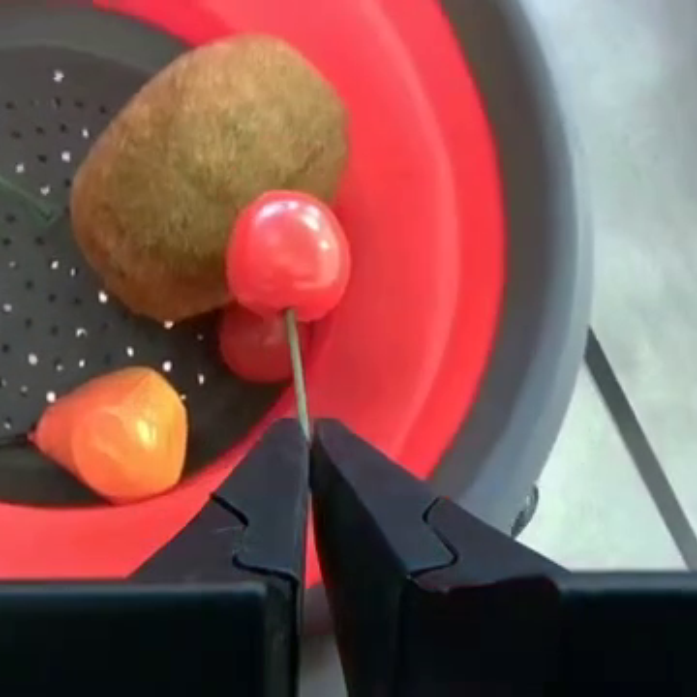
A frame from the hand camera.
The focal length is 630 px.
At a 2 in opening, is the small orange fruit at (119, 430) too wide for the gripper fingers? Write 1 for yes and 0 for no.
0
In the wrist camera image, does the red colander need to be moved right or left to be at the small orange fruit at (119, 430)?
Left.
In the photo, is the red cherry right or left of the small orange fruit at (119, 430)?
Right.
